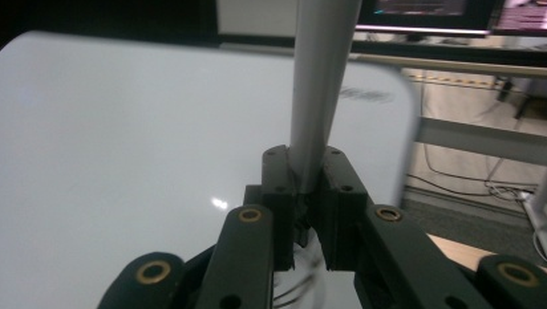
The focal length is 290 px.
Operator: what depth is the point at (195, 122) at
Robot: 17.8cm from the camera.
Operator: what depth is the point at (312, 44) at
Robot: 6.1cm from the camera.
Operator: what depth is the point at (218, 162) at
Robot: 16.1cm from the camera.
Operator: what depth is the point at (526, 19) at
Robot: 123.5cm from the camera.
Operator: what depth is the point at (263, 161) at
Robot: 9.6cm from the camera.
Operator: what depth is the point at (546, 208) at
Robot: 139.9cm from the camera.
